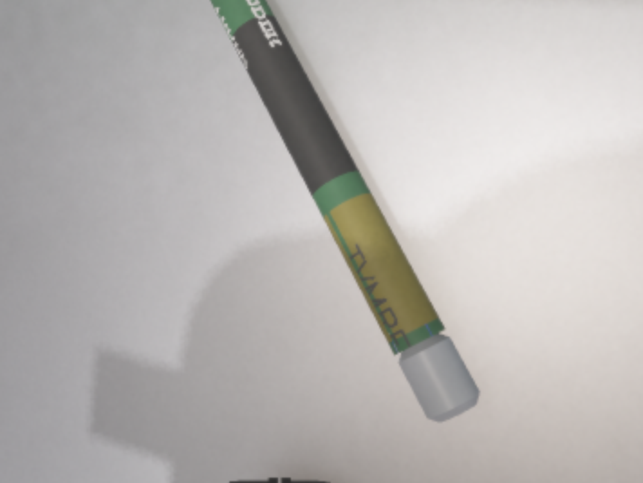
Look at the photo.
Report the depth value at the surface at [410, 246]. Its depth is about 9.1 cm.
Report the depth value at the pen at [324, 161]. Its depth is about 8.8 cm.
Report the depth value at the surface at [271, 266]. Its depth is about 9.8 cm.
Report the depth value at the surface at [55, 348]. Its depth is about 11.1 cm.
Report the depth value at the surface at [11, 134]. Its depth is about 11.6 cm.
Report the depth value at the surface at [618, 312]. Its depth is about 8.2 cm.
